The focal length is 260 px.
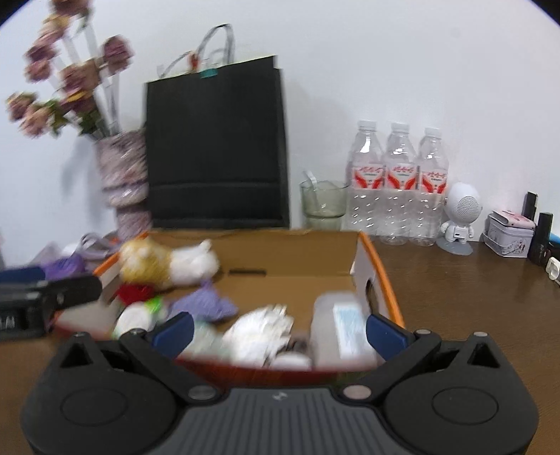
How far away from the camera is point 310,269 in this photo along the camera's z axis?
14.67 inches

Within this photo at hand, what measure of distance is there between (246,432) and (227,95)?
42.5cm

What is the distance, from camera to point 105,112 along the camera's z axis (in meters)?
0.429

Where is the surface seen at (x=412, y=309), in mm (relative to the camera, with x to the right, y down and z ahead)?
(169, 101, 293)

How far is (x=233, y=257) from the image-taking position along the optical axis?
38.0 centimetres

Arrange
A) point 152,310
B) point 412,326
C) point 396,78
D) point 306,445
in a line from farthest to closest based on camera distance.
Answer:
1. point 396,78
2. point 412,326
3. point 152,310
4. point 306,445

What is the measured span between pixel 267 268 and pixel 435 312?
0.242 metres

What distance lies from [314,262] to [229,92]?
0.957 ft

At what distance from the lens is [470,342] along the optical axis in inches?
2.64

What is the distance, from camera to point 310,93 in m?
0.446

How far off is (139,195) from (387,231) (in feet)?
1.582

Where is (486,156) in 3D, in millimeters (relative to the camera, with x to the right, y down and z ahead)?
(428, -160, 414)

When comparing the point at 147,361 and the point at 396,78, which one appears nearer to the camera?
the point at 147,361

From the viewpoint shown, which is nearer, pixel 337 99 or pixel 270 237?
pixel 270 237

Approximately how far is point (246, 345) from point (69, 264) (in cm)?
31.2

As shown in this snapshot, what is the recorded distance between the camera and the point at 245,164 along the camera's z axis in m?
0.401

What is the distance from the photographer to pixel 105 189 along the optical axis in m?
0.448

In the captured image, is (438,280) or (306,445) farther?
(438,280)

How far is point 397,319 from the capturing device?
7.14 inches

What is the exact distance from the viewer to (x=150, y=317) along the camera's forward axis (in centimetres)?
22.3

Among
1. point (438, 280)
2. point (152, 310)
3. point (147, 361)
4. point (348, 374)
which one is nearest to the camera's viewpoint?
point (147, 361)

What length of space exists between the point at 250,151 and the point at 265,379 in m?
0.326

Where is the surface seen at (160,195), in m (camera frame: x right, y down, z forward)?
(-0.214, -0.061, 0.441)
